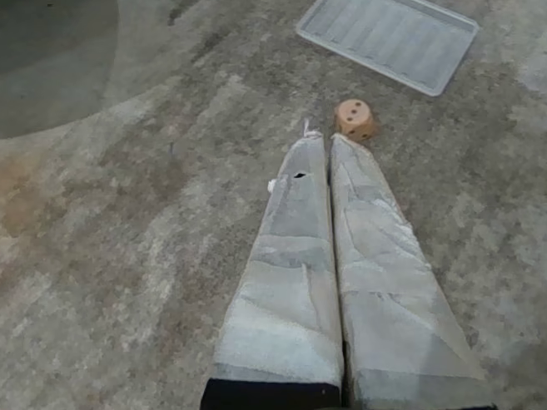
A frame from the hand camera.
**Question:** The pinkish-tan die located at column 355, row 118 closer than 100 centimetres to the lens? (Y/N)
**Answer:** Y

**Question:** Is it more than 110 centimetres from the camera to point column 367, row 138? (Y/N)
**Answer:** N

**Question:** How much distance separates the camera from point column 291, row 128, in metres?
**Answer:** 0.837 metres

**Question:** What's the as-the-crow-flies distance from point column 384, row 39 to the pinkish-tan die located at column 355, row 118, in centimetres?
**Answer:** 21.5 centimetres

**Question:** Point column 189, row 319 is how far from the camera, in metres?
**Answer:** 0.715 metres

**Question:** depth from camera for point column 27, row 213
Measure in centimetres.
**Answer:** 78.4 centimetres

